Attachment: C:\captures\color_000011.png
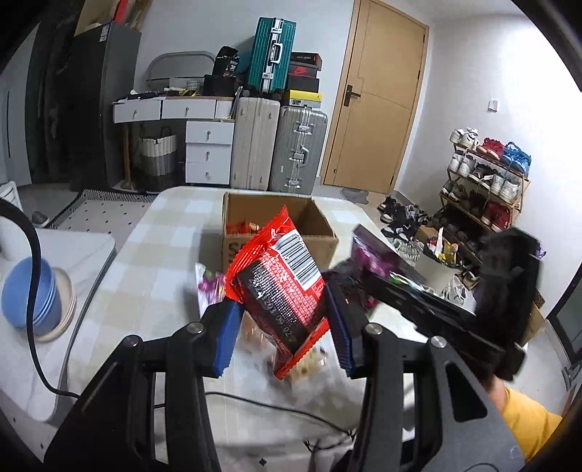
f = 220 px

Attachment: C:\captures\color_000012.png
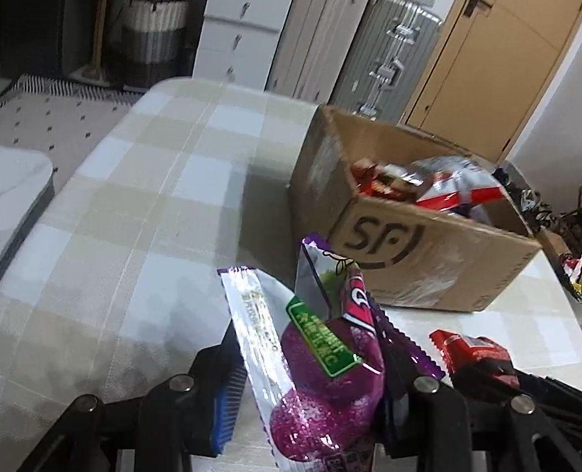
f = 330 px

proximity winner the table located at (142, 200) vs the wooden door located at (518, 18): the table
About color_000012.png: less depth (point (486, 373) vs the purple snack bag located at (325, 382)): the purple snack bag located at (325, 382)
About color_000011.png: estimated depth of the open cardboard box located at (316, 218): 1.7 feet
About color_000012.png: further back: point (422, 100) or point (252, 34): point (422, 100)
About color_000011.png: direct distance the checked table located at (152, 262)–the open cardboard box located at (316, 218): 1.3 feet
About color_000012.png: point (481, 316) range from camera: 1.2 feet
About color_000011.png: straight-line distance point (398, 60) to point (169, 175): 9.2 feet
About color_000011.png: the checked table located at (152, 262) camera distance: 1.4 feet
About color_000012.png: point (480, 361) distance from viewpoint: 0.6 feet
